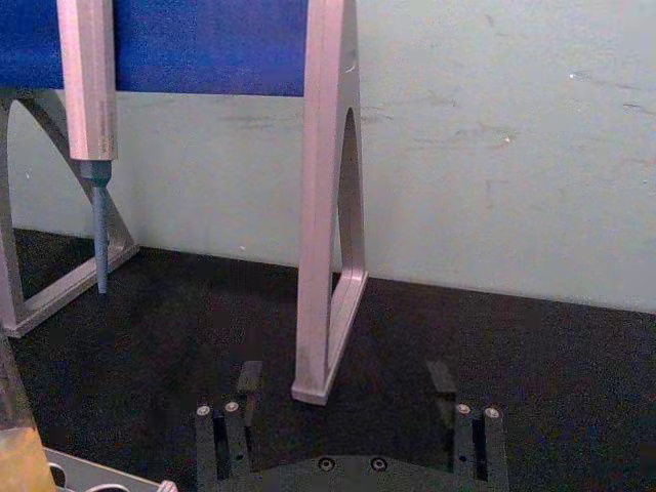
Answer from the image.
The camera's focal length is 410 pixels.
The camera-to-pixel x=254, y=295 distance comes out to 41 centimeters.
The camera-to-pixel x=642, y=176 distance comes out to 33 centimeters.
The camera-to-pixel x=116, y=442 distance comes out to 27 centimeters.
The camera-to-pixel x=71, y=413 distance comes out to 29 centimeters.
